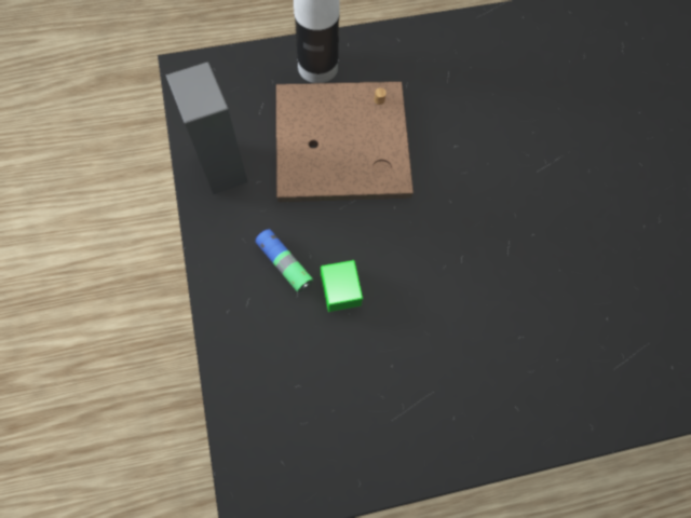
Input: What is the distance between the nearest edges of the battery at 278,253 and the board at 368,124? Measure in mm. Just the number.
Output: 36
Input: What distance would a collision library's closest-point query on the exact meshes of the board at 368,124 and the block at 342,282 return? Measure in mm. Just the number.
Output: 74
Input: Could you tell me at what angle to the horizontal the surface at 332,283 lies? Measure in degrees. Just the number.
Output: 1
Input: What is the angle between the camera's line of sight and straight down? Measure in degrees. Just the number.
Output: 21
